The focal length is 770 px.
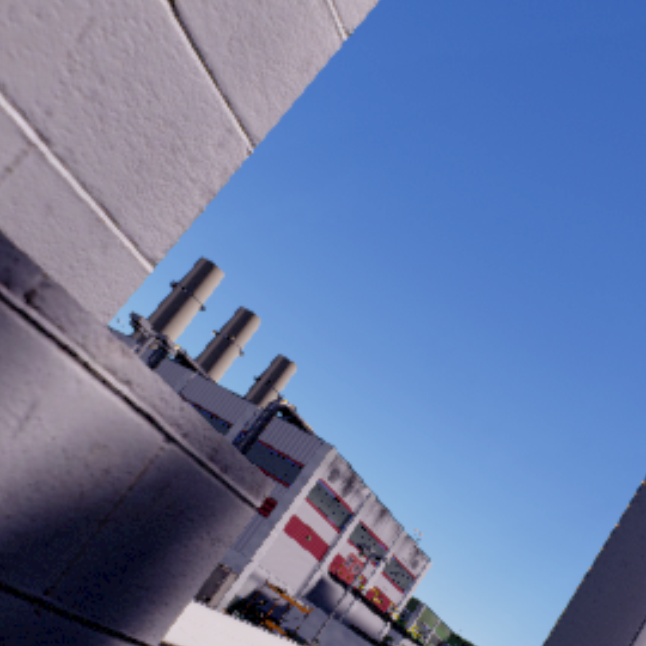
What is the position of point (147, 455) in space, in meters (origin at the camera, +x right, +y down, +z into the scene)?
(-0.18, 0.14, 0.81)

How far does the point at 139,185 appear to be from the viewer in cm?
96

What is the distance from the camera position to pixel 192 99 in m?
0.98

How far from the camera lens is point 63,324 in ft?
2.32

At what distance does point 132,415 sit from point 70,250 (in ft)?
0.77

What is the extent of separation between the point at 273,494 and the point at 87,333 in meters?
55.8

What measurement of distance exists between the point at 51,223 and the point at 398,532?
6833 centimetres

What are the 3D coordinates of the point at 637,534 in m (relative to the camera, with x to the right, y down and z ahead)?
(0.77, 0.52, 1.74)

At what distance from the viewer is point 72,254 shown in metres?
0.92

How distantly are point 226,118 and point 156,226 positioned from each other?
16 cm

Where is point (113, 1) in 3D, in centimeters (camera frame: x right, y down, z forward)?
(-21, -32, 89)

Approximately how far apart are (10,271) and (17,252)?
16 millimetres

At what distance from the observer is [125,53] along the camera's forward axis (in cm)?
91

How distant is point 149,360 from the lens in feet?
217

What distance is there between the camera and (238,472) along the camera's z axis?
92 centimetres

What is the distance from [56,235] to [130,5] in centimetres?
25

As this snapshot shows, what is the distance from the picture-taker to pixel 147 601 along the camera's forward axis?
868 millimetres

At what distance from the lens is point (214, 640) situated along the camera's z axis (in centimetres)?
994
